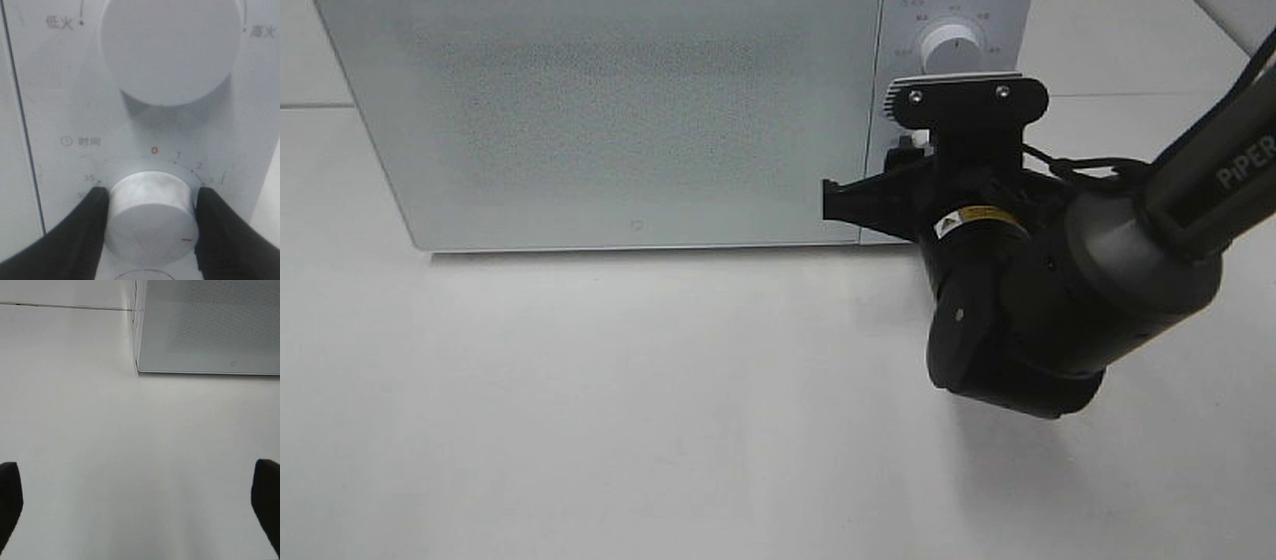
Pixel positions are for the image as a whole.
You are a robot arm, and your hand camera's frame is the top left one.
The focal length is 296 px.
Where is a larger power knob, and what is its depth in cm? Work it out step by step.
Pixel: (169, 45)
Endpoints: (102, 53), (236, 53)
Size in pixels = 236 - 102 = 134 px
Real size: about 3.4 cm
Distance from the camera = focal length * real size / size in pixels = 296 * 3.4 / 134 = 7.5 cm
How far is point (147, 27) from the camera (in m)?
0.071
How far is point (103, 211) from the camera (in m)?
0.110
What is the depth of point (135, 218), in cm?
10.4
